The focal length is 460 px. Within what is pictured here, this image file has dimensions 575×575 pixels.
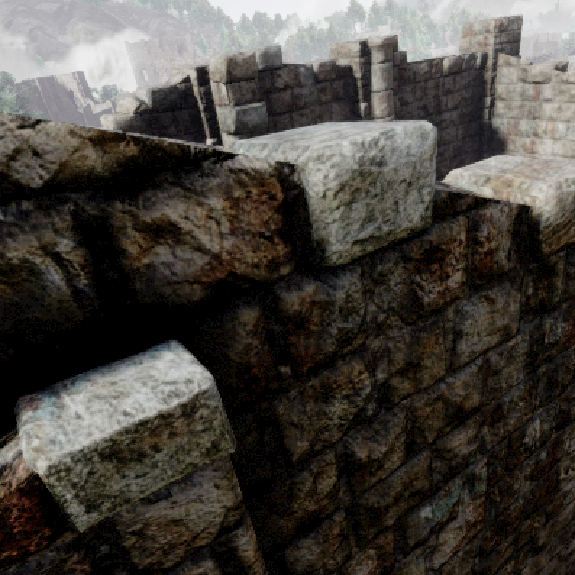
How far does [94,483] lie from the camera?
3.90 ft

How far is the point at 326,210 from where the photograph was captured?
68.2 inches

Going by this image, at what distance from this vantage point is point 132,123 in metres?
10.2

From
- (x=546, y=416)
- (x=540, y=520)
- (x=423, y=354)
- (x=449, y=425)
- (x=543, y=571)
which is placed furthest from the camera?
(x=543, y=571)

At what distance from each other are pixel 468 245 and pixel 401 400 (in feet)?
2.91

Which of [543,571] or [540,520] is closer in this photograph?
[540,520]

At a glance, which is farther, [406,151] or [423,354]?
[423,354]

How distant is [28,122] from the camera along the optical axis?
4.21 ft

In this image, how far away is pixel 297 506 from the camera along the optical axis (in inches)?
87.8

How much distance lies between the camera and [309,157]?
167 cm

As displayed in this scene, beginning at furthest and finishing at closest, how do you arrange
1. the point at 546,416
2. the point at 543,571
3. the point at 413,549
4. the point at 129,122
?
the point at 129,122 → the point at 543,571 → the point at 546,416 → the point at 413,549

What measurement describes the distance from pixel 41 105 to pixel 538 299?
248 ft

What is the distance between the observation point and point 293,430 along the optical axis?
206 centimetres

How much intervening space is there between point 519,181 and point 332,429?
5.75 feet

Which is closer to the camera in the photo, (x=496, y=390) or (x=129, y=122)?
(x=496, y=390)

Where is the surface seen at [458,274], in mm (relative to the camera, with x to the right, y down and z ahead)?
(890, -64, 2329)

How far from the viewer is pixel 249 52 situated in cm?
994

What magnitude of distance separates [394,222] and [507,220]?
2.90 feet

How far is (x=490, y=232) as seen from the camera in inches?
92.9

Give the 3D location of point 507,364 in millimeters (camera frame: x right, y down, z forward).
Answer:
(1466, 510, 2886)

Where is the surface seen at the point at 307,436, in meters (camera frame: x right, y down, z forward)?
(0.10, 0.71, 2.12)

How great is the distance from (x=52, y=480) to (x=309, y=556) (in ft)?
5.81

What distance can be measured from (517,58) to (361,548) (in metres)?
15.2
